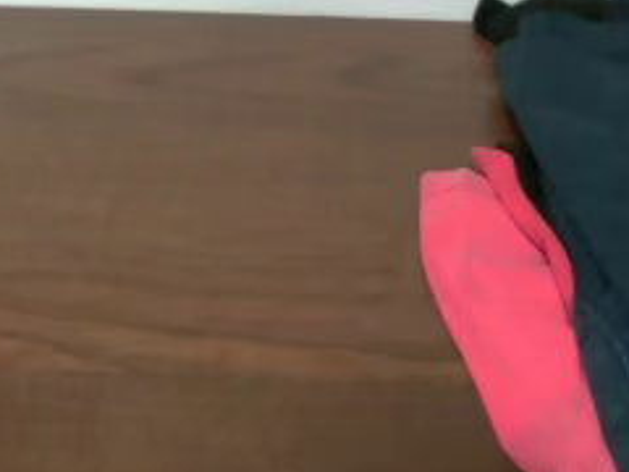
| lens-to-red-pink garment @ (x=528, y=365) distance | 13.0 in |
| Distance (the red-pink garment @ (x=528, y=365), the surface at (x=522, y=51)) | 9.5 in |
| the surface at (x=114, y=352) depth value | 13.5 in |
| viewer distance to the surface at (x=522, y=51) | 19.9 in |
